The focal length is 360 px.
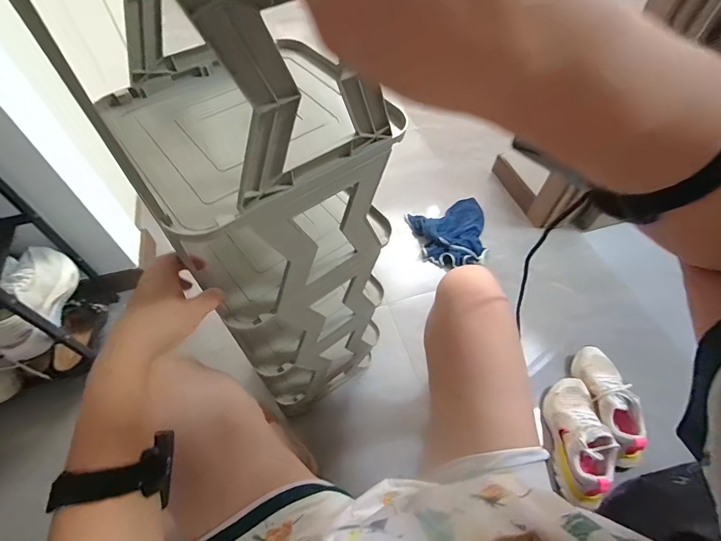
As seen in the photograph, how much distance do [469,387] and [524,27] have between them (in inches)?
18.17

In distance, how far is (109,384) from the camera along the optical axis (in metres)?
0.309

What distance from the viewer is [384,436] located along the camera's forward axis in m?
0.875

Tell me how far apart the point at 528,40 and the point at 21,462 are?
1.262 m

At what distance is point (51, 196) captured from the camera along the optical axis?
0.765 m

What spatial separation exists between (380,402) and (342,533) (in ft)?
2.038

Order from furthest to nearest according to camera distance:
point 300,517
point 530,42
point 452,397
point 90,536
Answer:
point 452,397, point 300,517, point 90,536, point 530,42

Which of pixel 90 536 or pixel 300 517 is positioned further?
pixel 300 517

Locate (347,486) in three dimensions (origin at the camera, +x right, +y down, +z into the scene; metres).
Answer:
(-0.029, 0.482, 0.810)

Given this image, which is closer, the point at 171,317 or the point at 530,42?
the point at 530,42

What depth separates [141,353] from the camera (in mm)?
340

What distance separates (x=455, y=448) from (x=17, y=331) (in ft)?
2.636

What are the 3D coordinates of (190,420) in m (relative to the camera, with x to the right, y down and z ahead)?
(-0.191, 0.168, 0.407)

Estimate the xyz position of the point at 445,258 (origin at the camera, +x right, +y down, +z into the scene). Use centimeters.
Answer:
(25.5, -3.6, 108.4)

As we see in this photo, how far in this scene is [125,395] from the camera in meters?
0.316

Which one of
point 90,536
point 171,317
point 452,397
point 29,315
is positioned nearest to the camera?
point 90,536

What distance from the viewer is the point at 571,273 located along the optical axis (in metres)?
0.982

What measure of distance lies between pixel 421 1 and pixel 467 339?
1.497ft

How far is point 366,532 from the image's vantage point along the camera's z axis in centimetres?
30.4

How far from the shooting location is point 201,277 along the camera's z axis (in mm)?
457

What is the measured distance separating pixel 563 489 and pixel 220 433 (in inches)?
28.06

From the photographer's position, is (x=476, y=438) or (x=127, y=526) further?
(x=476, y=438)

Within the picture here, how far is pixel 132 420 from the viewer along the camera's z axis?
0.313 metres
